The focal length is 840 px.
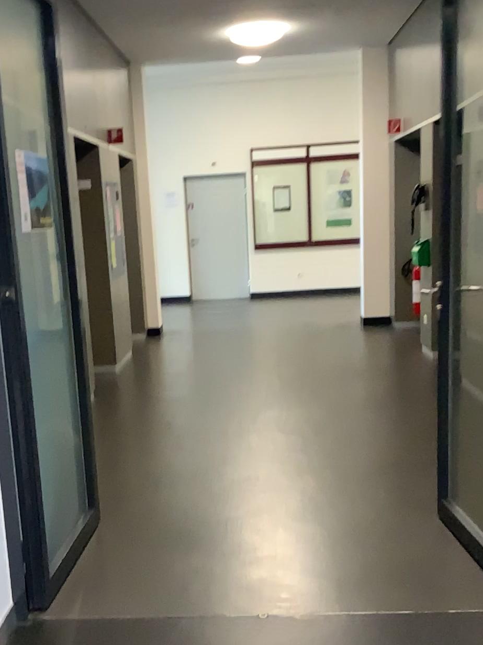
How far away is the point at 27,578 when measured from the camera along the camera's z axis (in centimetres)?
302

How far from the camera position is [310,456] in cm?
483

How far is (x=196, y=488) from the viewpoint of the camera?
4398mm

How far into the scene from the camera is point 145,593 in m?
3.18

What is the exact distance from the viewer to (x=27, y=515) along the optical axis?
298cm

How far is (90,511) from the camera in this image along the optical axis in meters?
3.95

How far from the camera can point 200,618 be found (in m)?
2.97

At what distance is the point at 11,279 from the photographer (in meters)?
2.89

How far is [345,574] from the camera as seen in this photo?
3.28 meters
